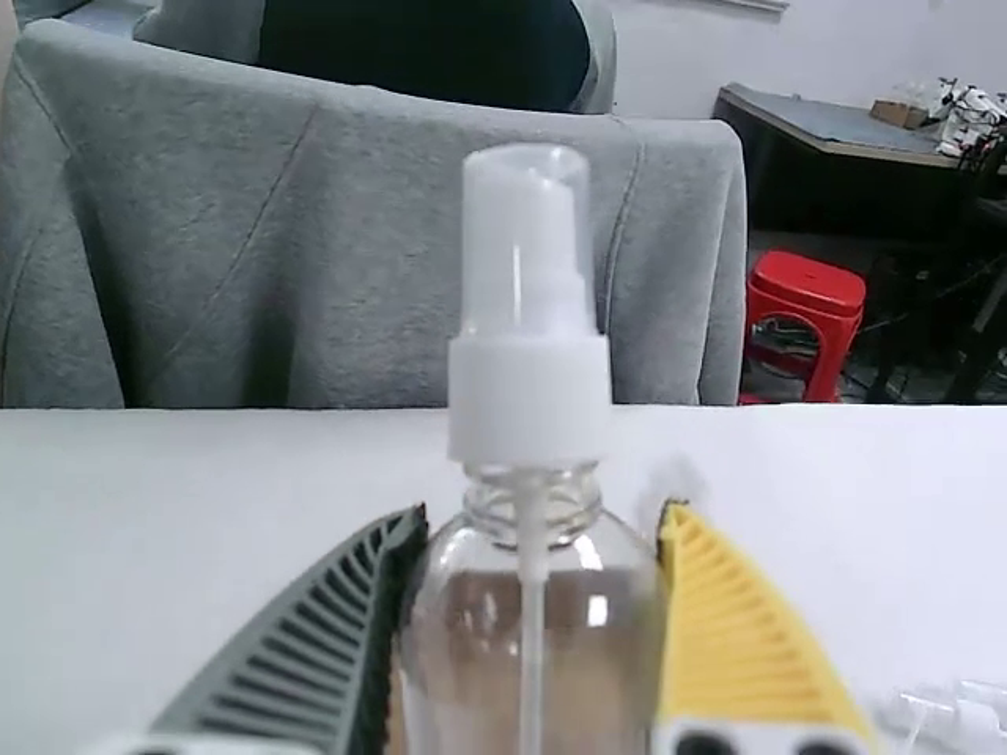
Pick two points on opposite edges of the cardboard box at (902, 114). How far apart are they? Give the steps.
Actual span ≈ 14.8 cm
Edges: (874, 105), (923, 122)
Apparent span = √((923 - 874)² + (122 - 105)²) = 52 px
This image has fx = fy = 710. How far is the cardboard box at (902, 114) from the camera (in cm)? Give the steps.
Depth = focal length × actual span / apparent span = 710 × 14.8 / 52 = 202.1 cm
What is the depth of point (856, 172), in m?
1.855
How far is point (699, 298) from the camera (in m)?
0.509
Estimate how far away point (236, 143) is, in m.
0.418
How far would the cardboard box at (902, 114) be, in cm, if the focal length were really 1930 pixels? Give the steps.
Depth = focal length × actual span / apparent span = 1930 × 14.8 / 52 = 549.3 cm
